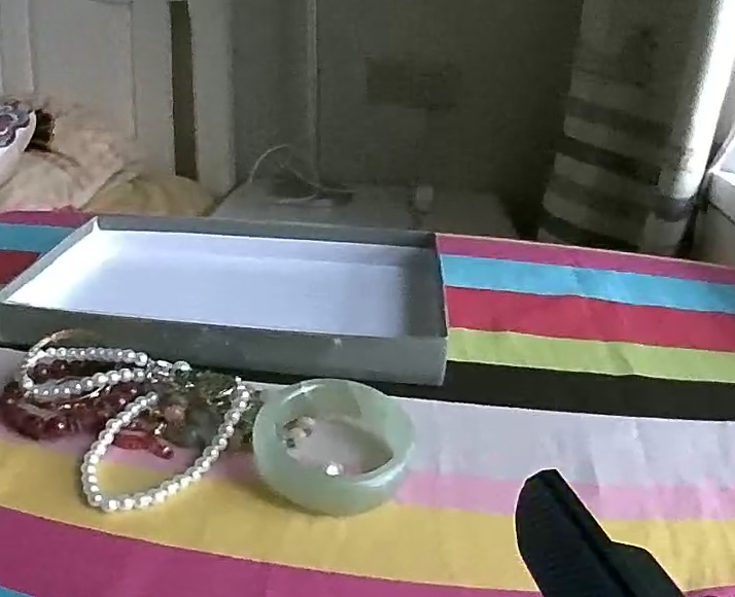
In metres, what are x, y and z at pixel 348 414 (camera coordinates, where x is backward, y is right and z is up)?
(-0.328, -0.009, -0.060)

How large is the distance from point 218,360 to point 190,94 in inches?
37.22

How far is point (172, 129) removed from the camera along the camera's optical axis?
1.195 meters

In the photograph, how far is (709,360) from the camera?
41.1 centimetres

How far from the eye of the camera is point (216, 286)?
1.542 feet

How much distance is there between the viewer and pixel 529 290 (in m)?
0.494

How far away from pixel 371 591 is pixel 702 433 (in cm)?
22.6

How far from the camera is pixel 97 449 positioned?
0.939 feet

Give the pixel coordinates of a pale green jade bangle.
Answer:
[334, 446]

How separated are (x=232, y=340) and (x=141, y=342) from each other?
0.186 ft

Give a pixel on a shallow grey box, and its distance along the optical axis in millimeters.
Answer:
(229, 341), 360 millimeters

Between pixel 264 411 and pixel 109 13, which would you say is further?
pixel 109 13

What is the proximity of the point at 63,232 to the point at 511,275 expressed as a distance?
413mm

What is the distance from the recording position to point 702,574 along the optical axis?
241mm

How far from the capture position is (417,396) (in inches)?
14.20

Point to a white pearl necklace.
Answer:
(146, 459)

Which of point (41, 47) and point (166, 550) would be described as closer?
point (166, 550)

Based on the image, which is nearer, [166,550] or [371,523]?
[166,550]

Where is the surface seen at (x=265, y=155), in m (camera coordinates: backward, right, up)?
(-1.187, -0.191, 0.273)

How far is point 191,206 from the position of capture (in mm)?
1111
